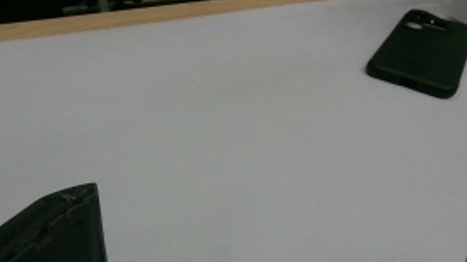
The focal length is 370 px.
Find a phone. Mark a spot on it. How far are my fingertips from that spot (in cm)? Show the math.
Where the fingertips would meet: at (285, 208), depth ≈ 11.2 cm
Phone: at (418, 59), depth ≈ 32.9 cm
Ahead = object depth - fingertip depth = 32.9 - 11.2 = 21.7 cm
Right of the fingertips ≈ 14.0 cm
Down from the fingertips ≈ -12.1 cm
Straight-line distance = √(ahead² + right² + down²) = √(21.7² + 14.0² + (-12.1)²) = 28.5 cm
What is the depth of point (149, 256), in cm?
17.8
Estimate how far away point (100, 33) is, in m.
0.35
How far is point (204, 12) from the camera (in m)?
0.45
